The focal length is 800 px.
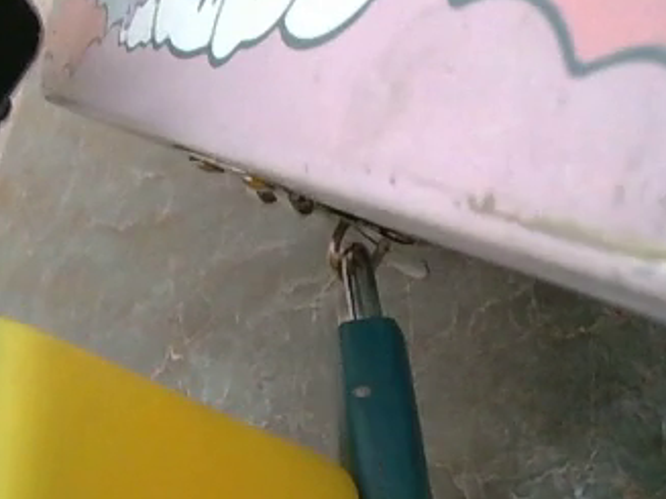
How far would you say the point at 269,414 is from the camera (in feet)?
0.669

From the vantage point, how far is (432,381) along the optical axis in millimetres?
156

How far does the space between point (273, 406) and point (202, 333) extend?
0.057 m

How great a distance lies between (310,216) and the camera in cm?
21.9

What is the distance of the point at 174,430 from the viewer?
0.072m

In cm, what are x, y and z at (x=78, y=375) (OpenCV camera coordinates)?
(-2.1, 1.1, 6.8)

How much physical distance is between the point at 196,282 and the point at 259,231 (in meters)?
0.039

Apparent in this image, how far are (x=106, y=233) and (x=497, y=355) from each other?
0.856ft

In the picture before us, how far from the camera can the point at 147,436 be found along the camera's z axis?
70 millimetres

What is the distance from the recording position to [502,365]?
14.2 centimetres

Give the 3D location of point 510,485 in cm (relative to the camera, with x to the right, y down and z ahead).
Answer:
(3.0, 4.1, 13.1)

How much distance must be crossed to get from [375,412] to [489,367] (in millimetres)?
54

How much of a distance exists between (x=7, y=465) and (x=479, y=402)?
9.7 centimetres

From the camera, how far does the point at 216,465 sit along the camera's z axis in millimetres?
74

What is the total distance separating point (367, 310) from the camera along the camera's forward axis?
0.108 meters

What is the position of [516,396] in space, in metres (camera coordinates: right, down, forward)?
(0.032, 0.026, 0.137)

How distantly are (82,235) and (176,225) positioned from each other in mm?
120

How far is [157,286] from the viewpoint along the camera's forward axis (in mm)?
298
